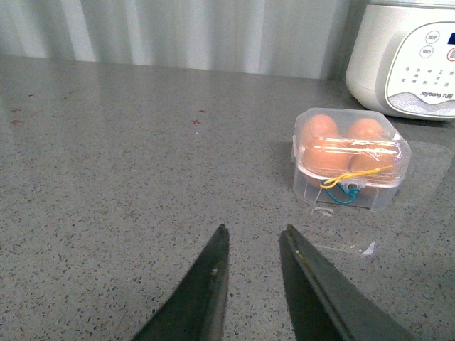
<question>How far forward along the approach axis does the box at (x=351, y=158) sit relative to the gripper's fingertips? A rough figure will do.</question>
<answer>15 cm</answer>
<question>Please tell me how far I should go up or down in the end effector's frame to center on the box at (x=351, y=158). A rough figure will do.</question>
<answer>down 5 cm</answer>
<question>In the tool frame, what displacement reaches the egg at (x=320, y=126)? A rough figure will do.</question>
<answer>right 9 cm; down 3 cm; forward 20 cm</answer>
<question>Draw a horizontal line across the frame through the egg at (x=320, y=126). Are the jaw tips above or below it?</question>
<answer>below</answer>
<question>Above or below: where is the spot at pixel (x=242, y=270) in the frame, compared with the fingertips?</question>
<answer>below</answer>
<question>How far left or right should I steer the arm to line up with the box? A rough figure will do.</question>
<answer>right 10 cm</answer>
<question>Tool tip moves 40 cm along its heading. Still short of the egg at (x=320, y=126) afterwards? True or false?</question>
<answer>false</answer>
